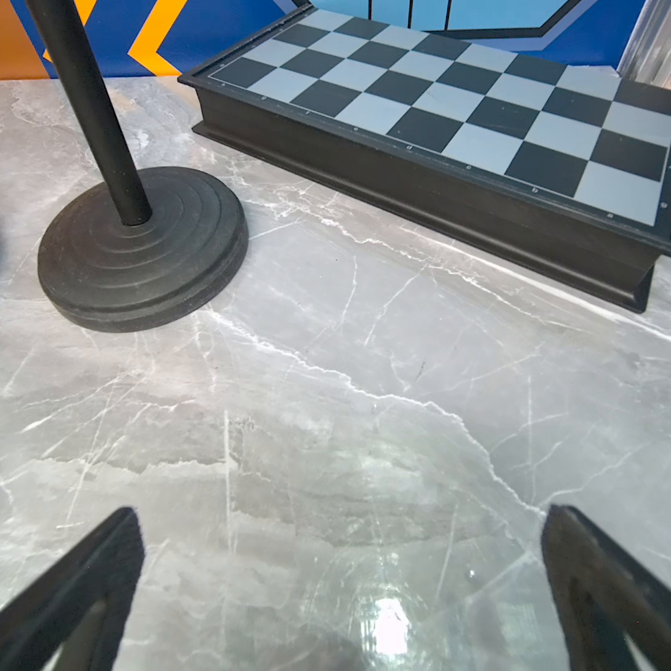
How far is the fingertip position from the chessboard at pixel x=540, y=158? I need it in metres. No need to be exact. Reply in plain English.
Estimated at 0.21 m.
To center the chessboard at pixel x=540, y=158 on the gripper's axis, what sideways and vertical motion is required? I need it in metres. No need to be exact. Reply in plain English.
It's 0.11 m to the right and 0.05 m up in the gripper's frame.
